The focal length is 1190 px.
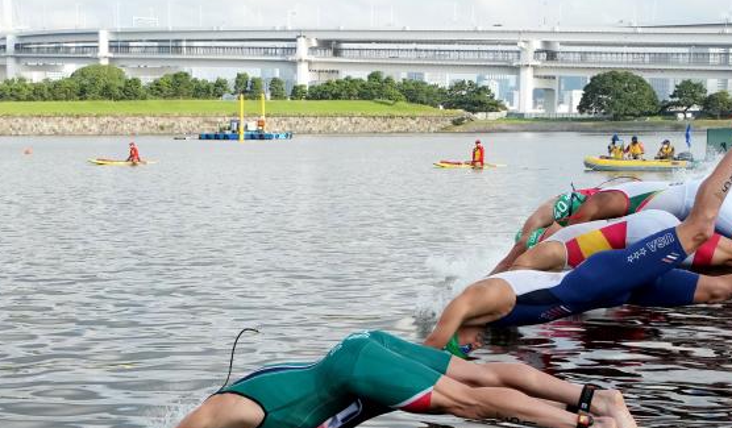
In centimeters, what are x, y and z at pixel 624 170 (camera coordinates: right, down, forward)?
(1149, -193, 5259)

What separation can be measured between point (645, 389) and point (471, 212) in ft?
71.6

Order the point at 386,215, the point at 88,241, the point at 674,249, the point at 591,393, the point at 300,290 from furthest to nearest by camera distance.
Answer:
the point at 386,215 → the point at 88,241 → the point at 300,290 → the point at 674,249 → the point at 591,393

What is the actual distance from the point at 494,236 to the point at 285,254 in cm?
584

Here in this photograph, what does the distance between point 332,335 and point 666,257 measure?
5.36 meters

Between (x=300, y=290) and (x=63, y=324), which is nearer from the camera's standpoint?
(x=63, y=324)

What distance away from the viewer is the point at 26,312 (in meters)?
14.8

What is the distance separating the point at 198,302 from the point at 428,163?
5280cm

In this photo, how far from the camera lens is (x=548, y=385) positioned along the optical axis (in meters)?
6.65

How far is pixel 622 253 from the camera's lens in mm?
9042

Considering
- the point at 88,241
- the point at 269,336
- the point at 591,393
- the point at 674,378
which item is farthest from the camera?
the point at 88,241

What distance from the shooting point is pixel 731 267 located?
1099 cm

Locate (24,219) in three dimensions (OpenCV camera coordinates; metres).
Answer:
(-8.42, 0.13, 29.24)

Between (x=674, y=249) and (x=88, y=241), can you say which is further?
(x=88, y=241)

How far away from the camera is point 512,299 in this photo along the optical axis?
30.2ft

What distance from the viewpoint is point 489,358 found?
1148cm

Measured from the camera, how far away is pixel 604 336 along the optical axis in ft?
42.0

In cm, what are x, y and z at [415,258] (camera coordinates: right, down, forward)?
(87, 79, 2088)

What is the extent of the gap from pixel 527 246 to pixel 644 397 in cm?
259

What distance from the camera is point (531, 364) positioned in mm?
11227

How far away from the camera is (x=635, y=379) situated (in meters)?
10.6

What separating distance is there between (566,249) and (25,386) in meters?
5.01
